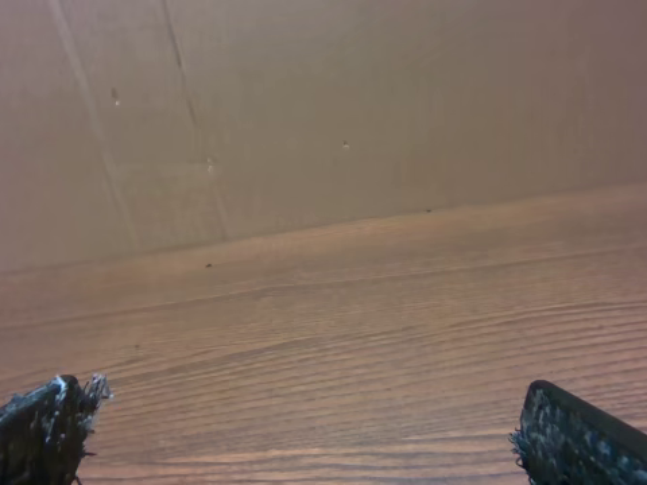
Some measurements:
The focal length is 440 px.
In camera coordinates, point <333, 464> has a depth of 11.4in.
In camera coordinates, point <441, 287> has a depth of 17.7in.
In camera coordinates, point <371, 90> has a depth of 22.1in.
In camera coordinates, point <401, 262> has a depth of 20.1in.
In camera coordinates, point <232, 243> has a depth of 25.3in.
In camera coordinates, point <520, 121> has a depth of 22.6in.
